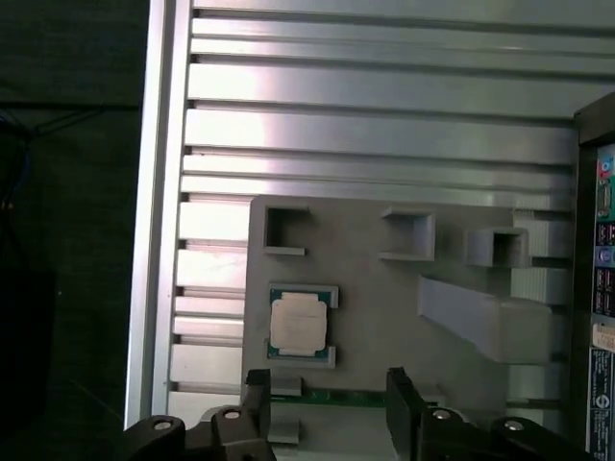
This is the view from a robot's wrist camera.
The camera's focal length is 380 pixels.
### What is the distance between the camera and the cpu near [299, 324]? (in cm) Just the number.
29.7

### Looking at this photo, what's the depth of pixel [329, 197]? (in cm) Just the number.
32.2

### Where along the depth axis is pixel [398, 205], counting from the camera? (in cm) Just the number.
31.7

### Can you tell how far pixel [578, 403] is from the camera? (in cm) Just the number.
30.2

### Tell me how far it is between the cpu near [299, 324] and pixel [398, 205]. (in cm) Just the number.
12.6

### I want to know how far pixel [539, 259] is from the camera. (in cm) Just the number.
32.2

